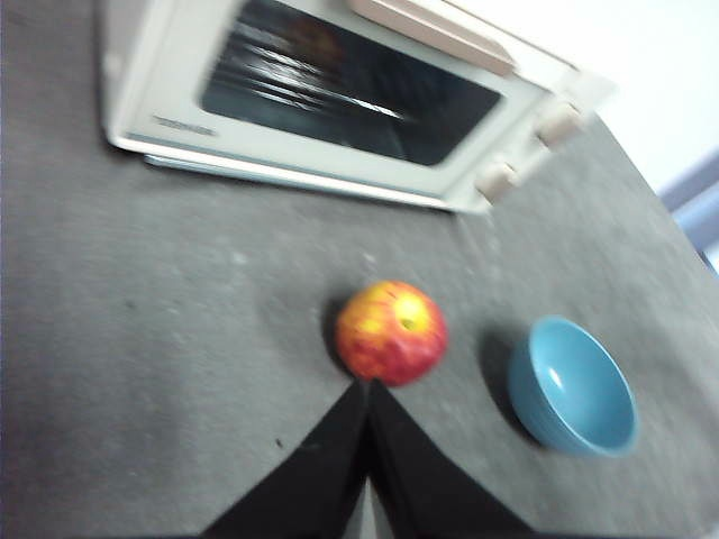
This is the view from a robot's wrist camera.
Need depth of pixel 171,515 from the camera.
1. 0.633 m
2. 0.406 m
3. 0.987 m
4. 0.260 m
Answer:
4. 0.260 m
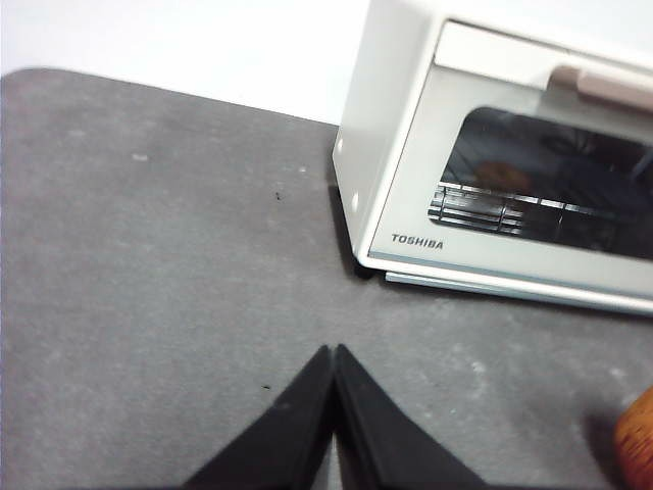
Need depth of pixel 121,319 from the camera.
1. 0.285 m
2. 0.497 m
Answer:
1. 0.285 m
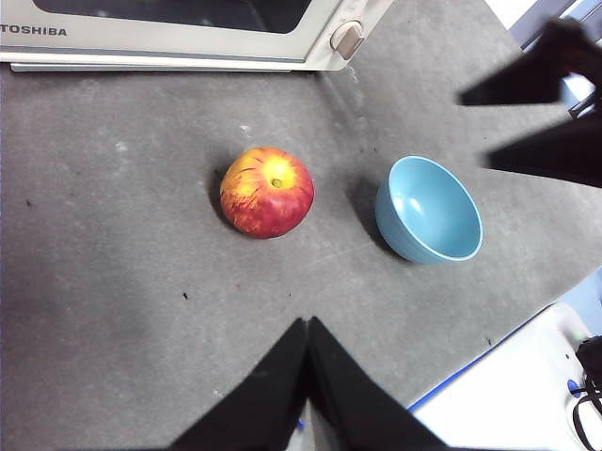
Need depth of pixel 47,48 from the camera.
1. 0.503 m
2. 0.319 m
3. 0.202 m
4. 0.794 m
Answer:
2. 0.319 m
